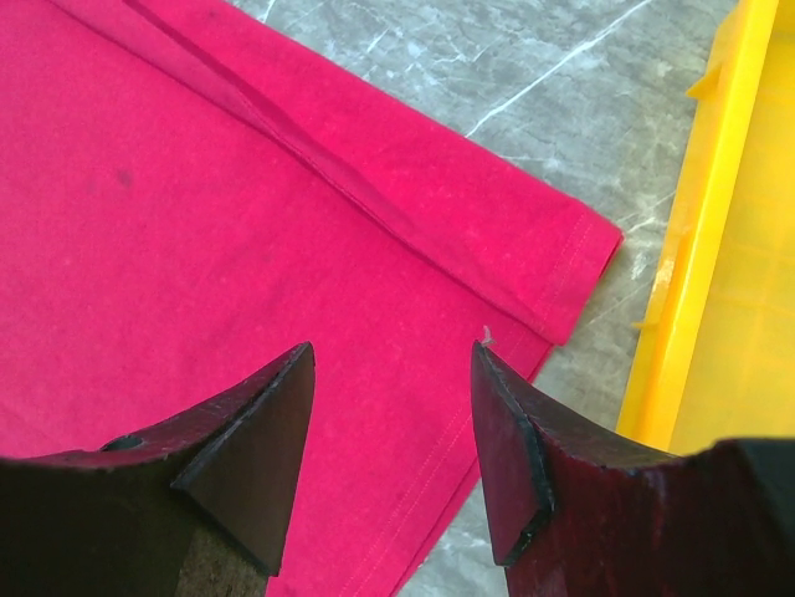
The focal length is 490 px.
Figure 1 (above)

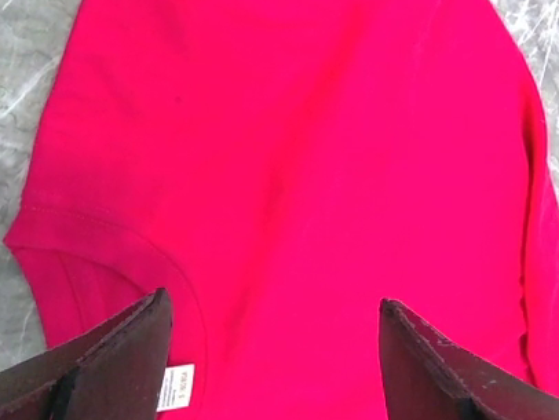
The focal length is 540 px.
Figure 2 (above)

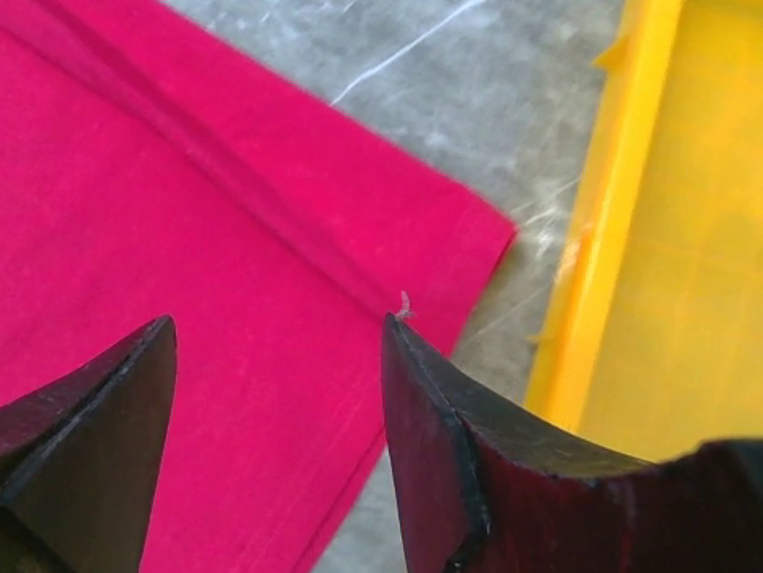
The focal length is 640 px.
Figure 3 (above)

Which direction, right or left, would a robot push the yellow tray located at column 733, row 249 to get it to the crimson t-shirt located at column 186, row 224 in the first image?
Left
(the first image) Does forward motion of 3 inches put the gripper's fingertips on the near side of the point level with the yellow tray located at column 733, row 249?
Yes
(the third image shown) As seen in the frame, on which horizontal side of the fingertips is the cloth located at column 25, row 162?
Left
